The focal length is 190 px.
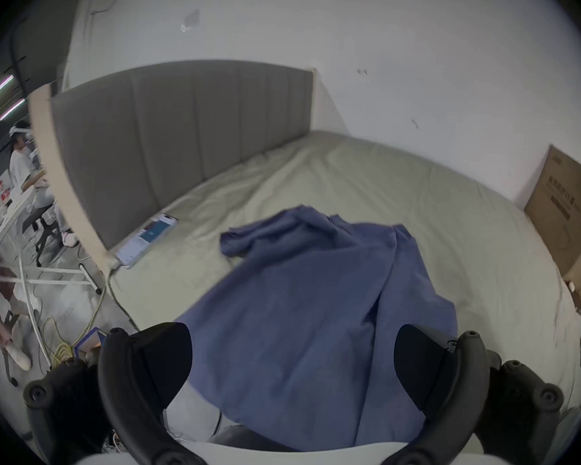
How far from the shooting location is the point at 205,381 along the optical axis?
0.17 m

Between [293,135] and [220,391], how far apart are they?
0.98 m

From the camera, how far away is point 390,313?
0.761 feet

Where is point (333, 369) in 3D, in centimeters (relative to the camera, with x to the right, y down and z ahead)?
(4.8, 15.5, 18.3)

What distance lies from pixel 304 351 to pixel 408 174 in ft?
2.31

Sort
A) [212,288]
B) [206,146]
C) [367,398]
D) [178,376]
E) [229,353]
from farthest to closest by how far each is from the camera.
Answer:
[206,146] > [212,288] > [229,353] > [367,398] > [178,376]

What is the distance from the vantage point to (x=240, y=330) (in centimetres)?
21.9

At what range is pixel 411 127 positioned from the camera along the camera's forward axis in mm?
828

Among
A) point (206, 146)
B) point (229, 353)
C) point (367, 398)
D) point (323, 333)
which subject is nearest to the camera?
point (367, 398)

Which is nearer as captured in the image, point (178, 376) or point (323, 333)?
point (178, 376)

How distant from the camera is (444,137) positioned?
750 millimetres

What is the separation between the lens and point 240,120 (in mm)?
545

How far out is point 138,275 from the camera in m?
0.27

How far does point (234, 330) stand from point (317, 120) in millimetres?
1189

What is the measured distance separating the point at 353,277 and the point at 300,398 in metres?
0.18

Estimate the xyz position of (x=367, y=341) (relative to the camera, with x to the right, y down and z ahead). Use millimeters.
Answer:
(95, 137, 207)

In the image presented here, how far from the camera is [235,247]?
0.31m

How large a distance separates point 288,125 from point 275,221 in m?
0.64

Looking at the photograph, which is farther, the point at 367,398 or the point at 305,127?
the point at 305,127

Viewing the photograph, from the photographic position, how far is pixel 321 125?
106.6 cm

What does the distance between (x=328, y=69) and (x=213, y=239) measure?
110.6 centimetres

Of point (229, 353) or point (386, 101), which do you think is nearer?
point (229, 353)

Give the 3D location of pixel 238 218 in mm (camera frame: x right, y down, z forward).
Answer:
(-108, -29, 392)
